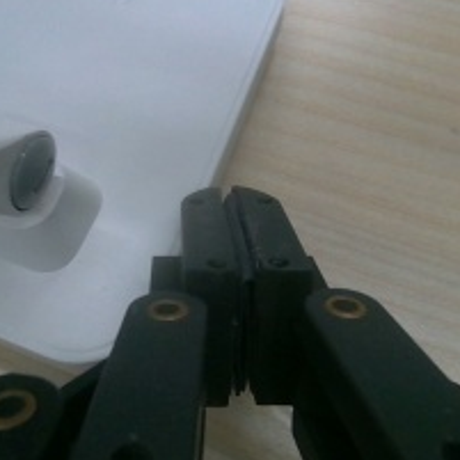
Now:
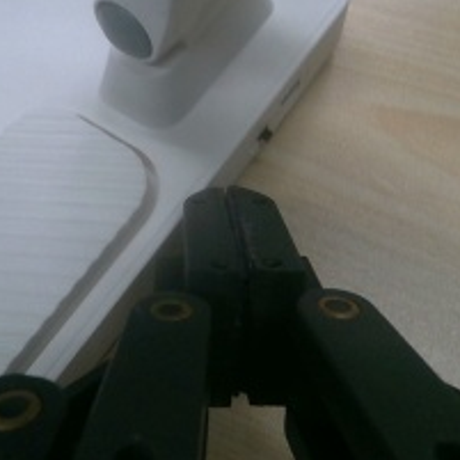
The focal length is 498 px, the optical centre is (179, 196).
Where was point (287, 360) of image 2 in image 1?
on the gripper
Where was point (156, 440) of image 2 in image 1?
on the gripper
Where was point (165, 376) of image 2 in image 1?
on the gripper
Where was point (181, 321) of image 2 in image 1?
on the gripper
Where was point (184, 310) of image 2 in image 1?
on the gripper
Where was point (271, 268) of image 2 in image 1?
on the gripper
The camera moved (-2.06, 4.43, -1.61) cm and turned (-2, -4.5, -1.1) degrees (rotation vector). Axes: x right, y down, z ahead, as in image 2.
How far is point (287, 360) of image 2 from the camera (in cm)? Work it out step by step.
In image 1: it moves with the camera, so can't triangulate
Depth by eye: about 7.5 cm
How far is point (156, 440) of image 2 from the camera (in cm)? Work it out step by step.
In image 1: it moves with the camera, so can't triangulate
Depth by eye: about 4.8 cm
